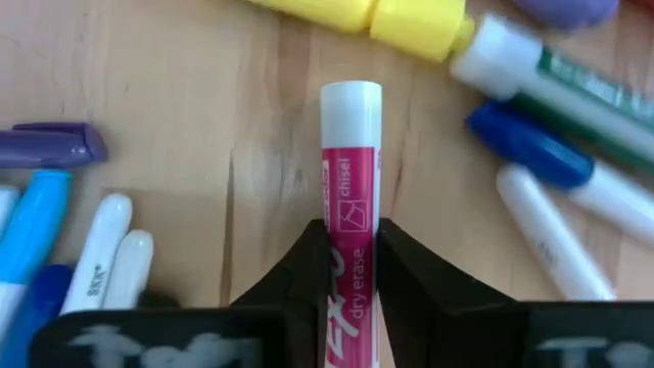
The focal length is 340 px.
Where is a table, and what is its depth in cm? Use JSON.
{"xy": [153, 61], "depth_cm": 10.7}
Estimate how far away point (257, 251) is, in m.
0.111
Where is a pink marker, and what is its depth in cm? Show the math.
Pixel: (351, 194)
Edges: (325, 224), (378, 224)
Size in the image = 378 − 325 = 53 px
True size ≈ 1.5 cm
Distance = focal length × true size ÷ size in the image = 340 × 1.5 ÷ 53 = 9.6 cm
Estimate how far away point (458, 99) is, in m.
0.105
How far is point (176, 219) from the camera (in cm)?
11.1
